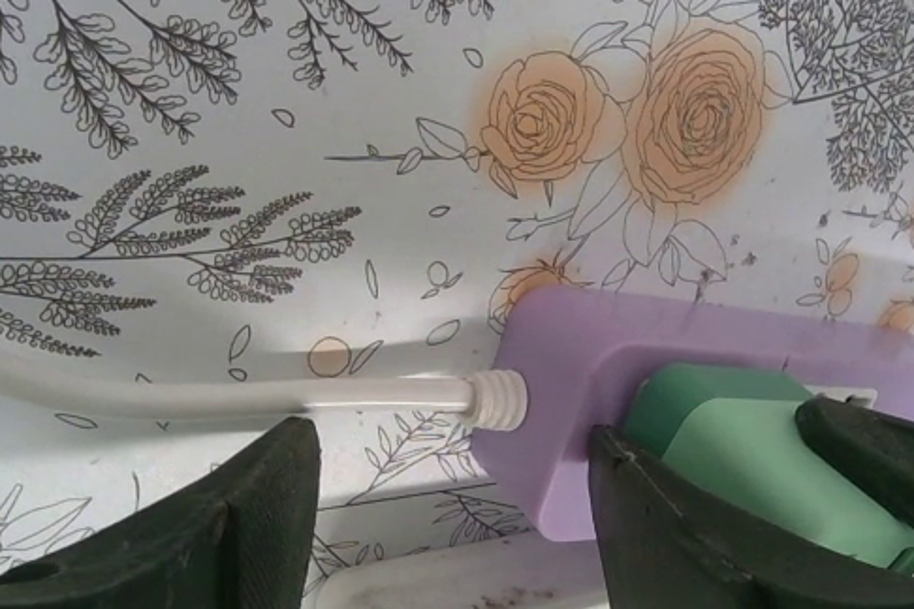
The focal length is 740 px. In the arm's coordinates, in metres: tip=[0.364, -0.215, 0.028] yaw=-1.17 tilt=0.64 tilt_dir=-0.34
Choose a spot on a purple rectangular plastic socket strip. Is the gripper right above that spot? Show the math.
Purple rectangular plastic socket strip: at (565, 361)
Going straight down, the gripper lands at: (430, 415)
Offset right in the image ~ 0.025 m
Offset up in the image ~ 0.012 m
Image right, in the arm's axes = (cos(yaw), sin(yaw)) = (cos(-1.17), sin(-1.17)) = (0.390, -0.921)
Image up, in the arm's axes = (-sin(yaw), cos(yaw)) = (0.921, 0.390)
Move = offset right * image right + offset up * image up = 0.025 * (0.390, -0.921) + 0.012 * (0.921, 0.390) = (0.021, -0.018) m
New position = tip + move = (0.364, -0.215) + (0.021, -0.018) = (0.385, -0.233) m
Length of the move = sqrt(0.021**2 + (-0.018)**2) = 0.028 m
Lined up (within 0.02 m)? 0.028 >= 0.02, so no
